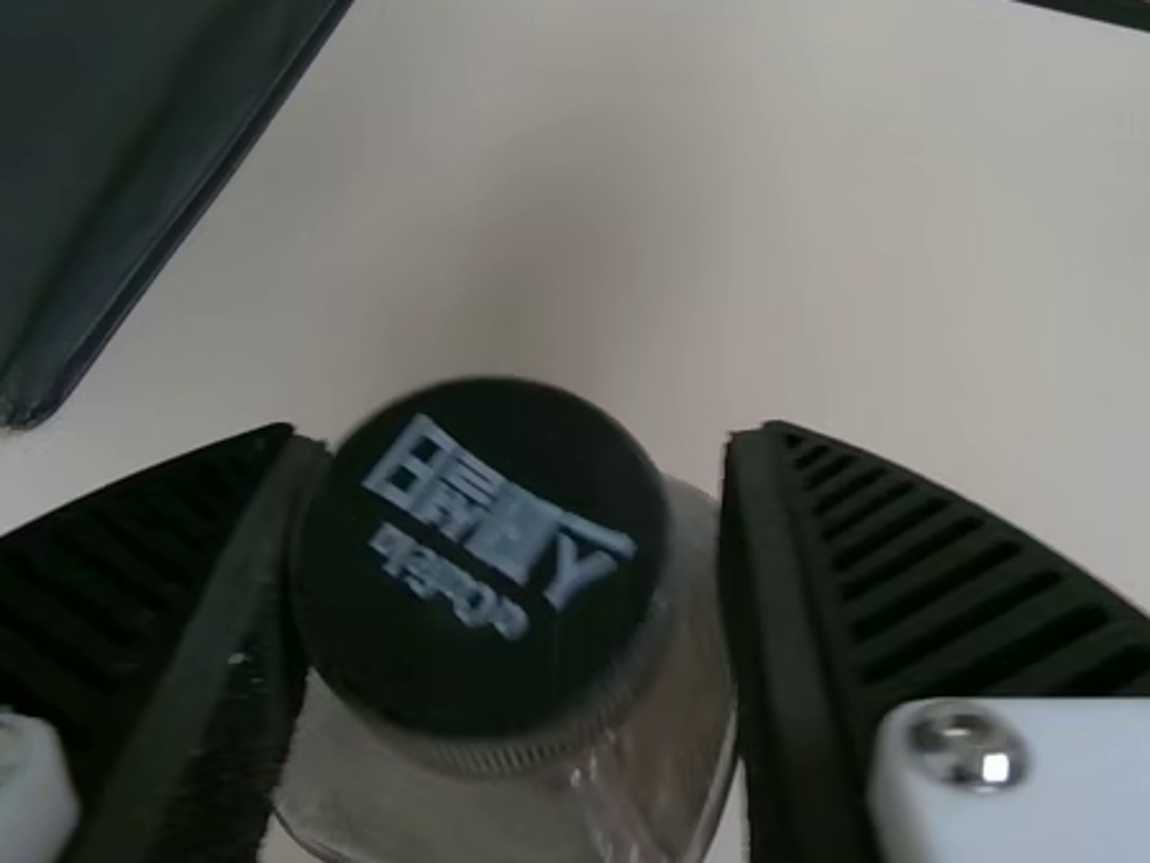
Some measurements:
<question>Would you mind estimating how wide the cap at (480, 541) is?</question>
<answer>1.5 inches</answer>
